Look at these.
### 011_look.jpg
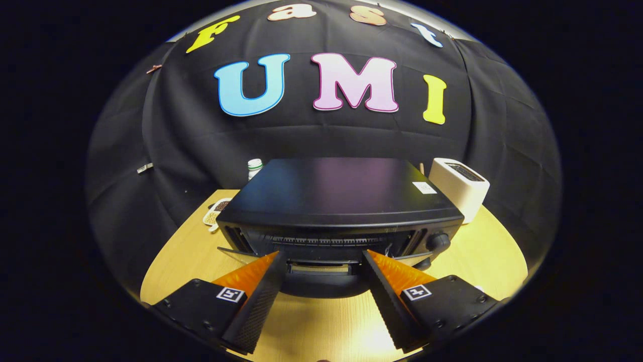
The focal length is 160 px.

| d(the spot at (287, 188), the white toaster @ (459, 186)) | 43.8 cm |
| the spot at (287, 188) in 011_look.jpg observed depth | 23.4 cm |
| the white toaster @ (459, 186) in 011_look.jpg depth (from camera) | 34.2 cm |
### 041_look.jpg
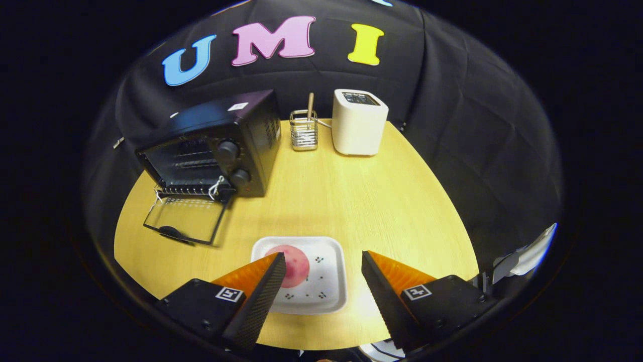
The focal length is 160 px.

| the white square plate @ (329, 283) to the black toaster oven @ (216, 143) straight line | 29.9 cm |
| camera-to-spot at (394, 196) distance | 33.4 cm |
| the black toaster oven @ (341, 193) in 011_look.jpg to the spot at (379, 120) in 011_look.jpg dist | 56.5 cm |
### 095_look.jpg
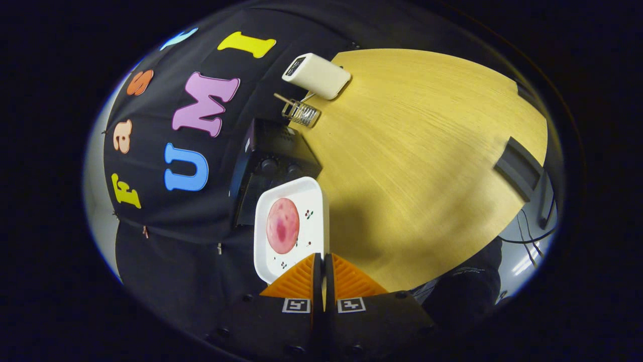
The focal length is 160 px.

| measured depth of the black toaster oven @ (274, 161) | 33.6 cm |
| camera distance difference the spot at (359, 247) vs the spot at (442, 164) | 9.4 cm |
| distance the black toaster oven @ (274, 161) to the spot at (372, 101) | 27.1 cm |
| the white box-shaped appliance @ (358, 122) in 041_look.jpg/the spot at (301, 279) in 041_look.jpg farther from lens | The white box-shaped appliance @ (358, 122) in 041_look.jpg |
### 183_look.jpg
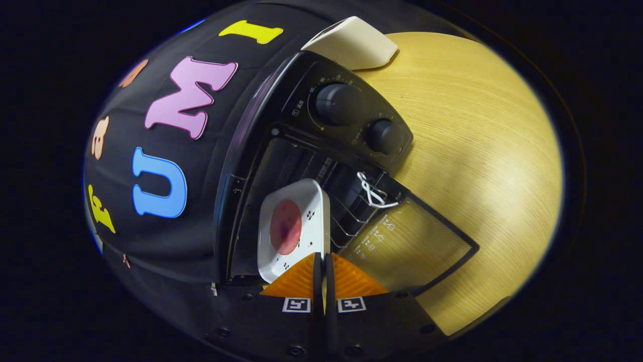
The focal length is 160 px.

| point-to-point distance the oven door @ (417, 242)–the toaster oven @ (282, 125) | 19.5 cm |
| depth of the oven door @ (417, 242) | 16.4 cm |
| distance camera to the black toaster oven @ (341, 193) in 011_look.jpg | 21.7 cm |
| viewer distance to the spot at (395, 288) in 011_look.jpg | 7.5 cm |
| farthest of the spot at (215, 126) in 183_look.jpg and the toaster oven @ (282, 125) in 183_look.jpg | The spot at (215, 126) in 183_look.jpg |
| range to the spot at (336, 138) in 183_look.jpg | 12.6 cm |
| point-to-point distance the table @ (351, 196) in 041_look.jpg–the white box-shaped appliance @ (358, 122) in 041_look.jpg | 19.4 cm |
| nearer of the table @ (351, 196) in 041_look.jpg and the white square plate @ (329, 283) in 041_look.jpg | The white square plate |
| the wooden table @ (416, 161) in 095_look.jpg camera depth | 22.7 cm |
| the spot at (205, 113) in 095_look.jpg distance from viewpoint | 57.9 cm |
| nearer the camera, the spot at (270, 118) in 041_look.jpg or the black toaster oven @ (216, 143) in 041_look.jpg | The black toaster oven @ (216, 143) in 041_look.jpg |
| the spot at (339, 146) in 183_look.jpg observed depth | 13.2 cm |
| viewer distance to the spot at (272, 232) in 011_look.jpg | 18.5 cm |
